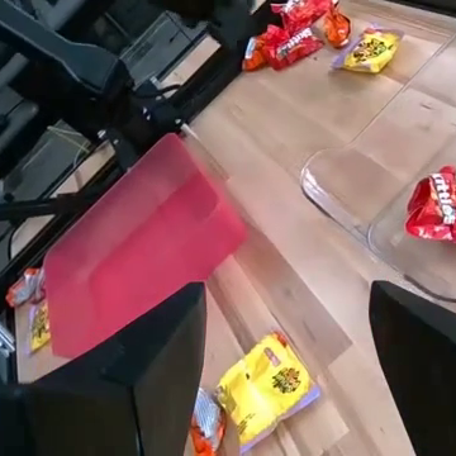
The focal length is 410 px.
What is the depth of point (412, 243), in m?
0.355
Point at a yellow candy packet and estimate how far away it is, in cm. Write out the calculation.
Location: (267, 388)
Edge pixels: (229, 414), (299, 361)
Apparent size = sqrt((299 - 229)**2 + (414 - 361)**2) = 88 px
True size ~ 7.6 cm
Distance from the camera = focal length * true size / apparent size = 410 * 7.6 / 88 = 35.4 cm
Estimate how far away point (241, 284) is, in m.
0.437
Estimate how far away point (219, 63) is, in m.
0.669
